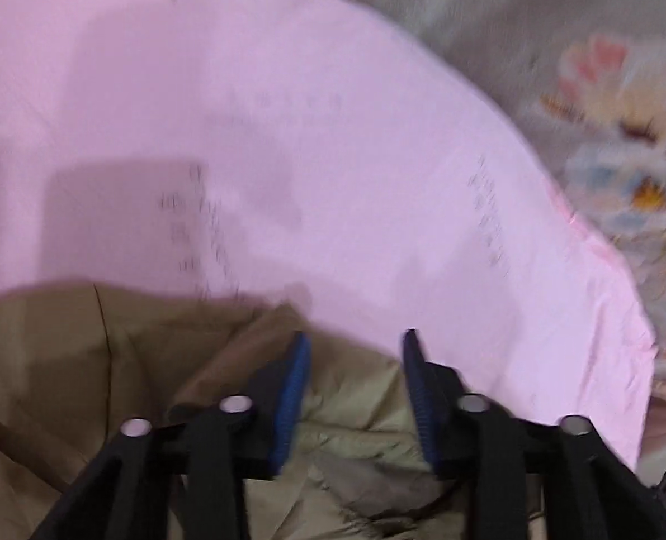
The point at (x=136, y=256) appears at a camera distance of 14.5 cm.
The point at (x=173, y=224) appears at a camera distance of 15.9 cm.
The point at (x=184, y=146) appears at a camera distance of 16.7 cm.
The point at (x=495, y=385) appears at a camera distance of 25.5 cm.
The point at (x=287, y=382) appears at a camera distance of 9.0 cm.
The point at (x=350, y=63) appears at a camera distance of 23.5 cm.
